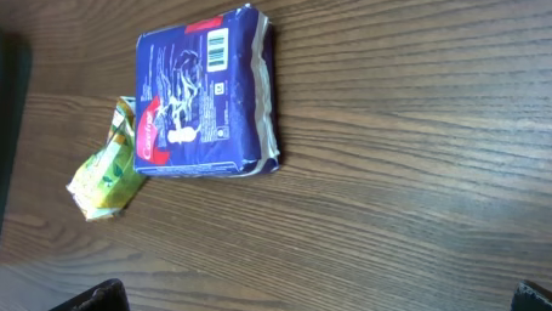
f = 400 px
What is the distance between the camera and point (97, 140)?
It's 484 mm away.
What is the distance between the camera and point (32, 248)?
It's 548 mm away.
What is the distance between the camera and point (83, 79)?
It's 509 mm away.
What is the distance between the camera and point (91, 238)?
It's 478 mm away.
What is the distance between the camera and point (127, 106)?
It's 401 mm away.
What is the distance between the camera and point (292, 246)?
It's 328 mm away.
